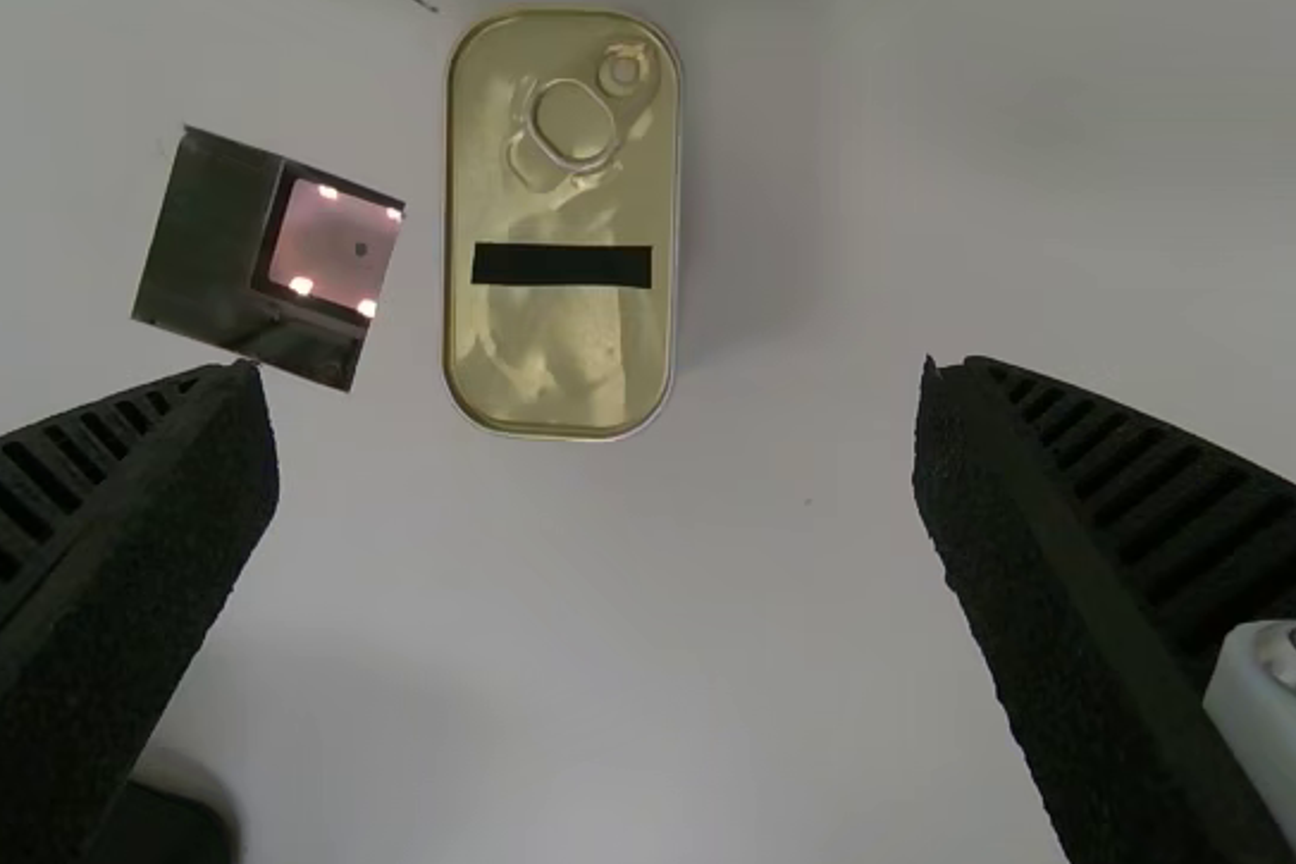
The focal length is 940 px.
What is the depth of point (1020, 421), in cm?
9.9
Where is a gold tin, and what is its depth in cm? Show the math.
Pixel: (562, 94)
Endpoints: (558, 438), (565, 10)
Size in the image = sqrt((565 - 558)**2 + (438 - 10)**2) = 428 px
True size ~ 10.2 cm
Depth = focal length * true size / size in the image = 940 * 10.2 / 428 = 22.4 cm
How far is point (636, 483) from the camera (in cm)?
27.7
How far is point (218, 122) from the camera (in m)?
0.28
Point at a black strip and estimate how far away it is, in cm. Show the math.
Pixel: (504, 266)
Endpoints: (473, 263), (650, 267)
Size in the image = sqrt((650 - 473)**2 + (267 - 263)**2) = 177 px
True size ~ 4.2 cm
Depth = focal length * true size / size in the image = 940 * 4.2 / 177 = 22.3 cm
